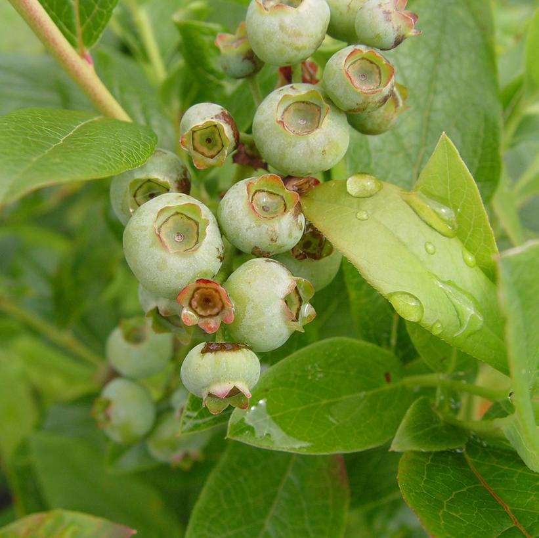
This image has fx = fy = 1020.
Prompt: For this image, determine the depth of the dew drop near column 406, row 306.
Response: Along the camera's viewing axis, the dew drop near column 406, row 306 is 11.8 cm out.

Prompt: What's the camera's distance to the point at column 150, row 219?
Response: The distance between the lens and the point at column 150, row 219 is 11.5 cm.

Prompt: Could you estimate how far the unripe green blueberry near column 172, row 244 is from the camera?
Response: The camera is separated from the unripe green blueberry near column 172, row 244 by 11.4 cm.

